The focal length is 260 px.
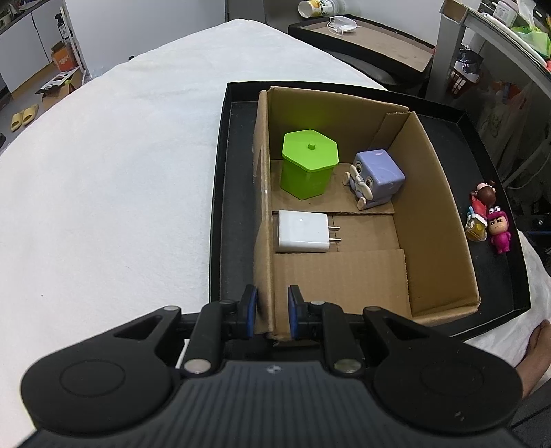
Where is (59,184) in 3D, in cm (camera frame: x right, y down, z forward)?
(-31.9, -6.9, 28.2)

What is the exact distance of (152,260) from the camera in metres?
0.243

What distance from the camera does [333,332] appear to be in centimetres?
7.7

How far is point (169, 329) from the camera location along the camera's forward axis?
0.261 ft

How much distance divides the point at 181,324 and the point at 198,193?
0.210 m

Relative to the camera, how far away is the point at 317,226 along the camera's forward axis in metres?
0.237

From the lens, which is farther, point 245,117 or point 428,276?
point 245,117

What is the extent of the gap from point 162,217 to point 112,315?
0.120m

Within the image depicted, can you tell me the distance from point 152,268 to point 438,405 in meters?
0.256

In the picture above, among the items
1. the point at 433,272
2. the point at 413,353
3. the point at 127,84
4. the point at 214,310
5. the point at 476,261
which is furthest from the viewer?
the point at 127,84

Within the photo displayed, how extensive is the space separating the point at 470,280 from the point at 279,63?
0.466 m

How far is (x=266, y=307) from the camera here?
0.455ft

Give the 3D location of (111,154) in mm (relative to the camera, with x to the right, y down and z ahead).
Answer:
(-231, -108, 306)

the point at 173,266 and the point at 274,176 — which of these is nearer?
the point at 173,266

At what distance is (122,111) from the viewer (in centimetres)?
34.8

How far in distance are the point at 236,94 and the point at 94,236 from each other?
273 millimetres

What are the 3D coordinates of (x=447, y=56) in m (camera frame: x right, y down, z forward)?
(0.347, -0.344, 0.328)

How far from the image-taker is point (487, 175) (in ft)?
1.015

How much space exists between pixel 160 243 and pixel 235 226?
0.082 m

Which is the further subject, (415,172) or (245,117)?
(245,117)

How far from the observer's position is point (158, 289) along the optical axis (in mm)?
230

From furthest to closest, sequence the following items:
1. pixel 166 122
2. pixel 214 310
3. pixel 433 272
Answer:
pixel 166 122, pixel 433 272, pixel 214 310

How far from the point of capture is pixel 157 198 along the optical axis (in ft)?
0.904
